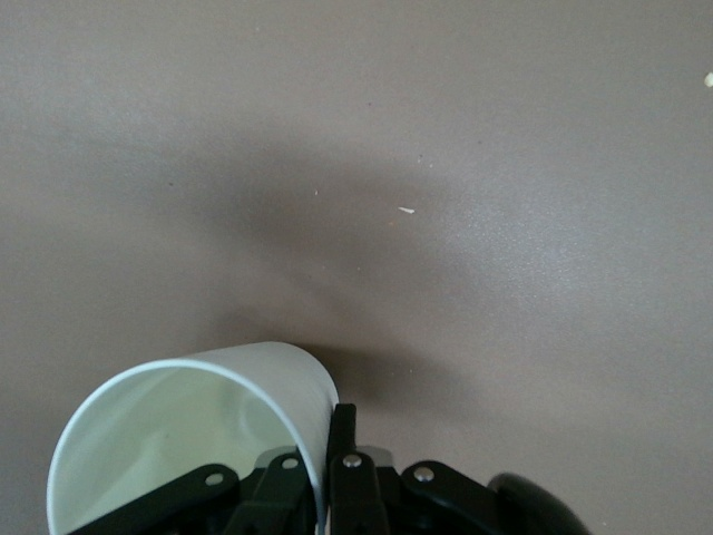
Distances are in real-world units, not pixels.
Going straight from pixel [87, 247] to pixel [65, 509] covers 4.3 inches.
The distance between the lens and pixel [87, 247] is 7.6 inches.
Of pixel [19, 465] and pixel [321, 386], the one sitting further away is pixel [19, 465].
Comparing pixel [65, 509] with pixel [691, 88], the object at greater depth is pixel [691, 88].
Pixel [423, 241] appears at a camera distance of 7.1 inches.
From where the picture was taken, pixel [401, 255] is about 7.2 inches away.
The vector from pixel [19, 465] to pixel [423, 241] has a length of 8.7 inches.
